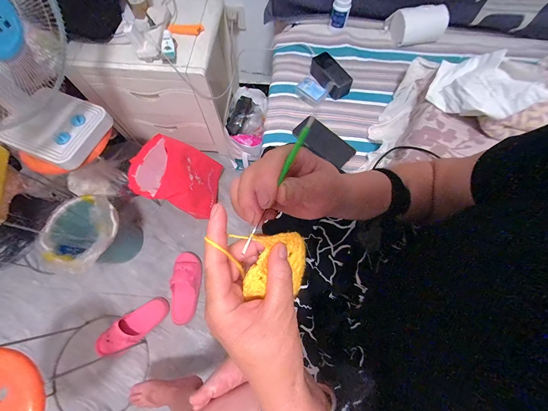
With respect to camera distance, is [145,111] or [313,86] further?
[145,111]

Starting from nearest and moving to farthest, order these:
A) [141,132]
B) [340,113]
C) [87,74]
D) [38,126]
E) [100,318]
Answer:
[340,113] < [38,126] < [87,74] < [100,318] < [141,132]

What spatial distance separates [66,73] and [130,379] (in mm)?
1157

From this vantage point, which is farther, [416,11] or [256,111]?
[256,111]

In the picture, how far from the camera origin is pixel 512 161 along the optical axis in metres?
0.28

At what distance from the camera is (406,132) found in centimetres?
58.0

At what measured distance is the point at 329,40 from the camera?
2.640 feet

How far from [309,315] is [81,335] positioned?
3.226 ft

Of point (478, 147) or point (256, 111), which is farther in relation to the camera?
point (256, 111)

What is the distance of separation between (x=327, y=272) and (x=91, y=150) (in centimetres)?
80.8

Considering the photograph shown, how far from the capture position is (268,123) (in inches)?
26.66

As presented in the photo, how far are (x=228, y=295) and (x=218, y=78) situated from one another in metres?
1.32

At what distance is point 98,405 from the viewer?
881 mm

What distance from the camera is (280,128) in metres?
0.67

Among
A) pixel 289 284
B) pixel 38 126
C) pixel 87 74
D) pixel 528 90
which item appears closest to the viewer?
pixel 289 284

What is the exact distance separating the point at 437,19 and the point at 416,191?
80.9 centimetres

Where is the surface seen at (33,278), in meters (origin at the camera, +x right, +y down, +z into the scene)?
(-1.043, 0.317, 1.048)

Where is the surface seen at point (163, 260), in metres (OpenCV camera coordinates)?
(-0.484, 0.240, 1.060)

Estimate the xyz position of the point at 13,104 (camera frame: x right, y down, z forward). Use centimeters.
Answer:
(-77.2, -29.9, 71.8)

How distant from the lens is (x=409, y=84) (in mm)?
668

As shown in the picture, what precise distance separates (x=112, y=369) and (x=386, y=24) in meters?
1.58

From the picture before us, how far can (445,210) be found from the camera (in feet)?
1.17

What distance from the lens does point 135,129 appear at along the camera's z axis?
3.574 feet
